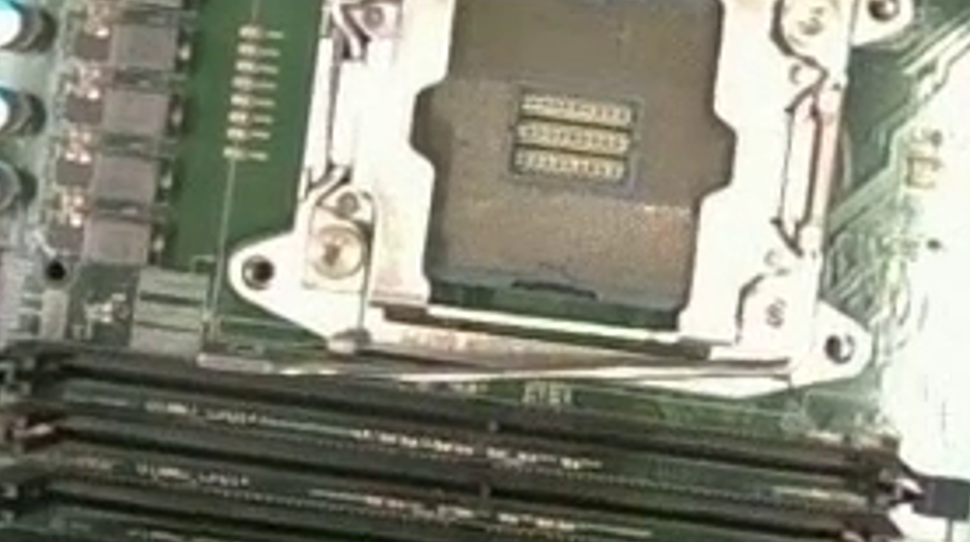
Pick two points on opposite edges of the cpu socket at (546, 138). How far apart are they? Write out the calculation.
Physical span ≈ 8.4 cm
Endpoints: (309, 127), (837, 152)
Span in pixels = √((837 - 309)² + (152 - 127)²) = 529 px
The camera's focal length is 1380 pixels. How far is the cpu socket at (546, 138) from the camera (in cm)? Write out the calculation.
Depth = focal length × physical span / span in pixels = 1380 × 8.4 / 529 = 21.9 cm
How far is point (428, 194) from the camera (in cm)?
21.5
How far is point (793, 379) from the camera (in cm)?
22.3
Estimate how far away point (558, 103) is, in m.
0.22
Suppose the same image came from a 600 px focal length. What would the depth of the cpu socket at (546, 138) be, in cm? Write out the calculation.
Depth = focal length × physical span / span in pixels = 600 × 8.4 / 529 = 9.5 cm
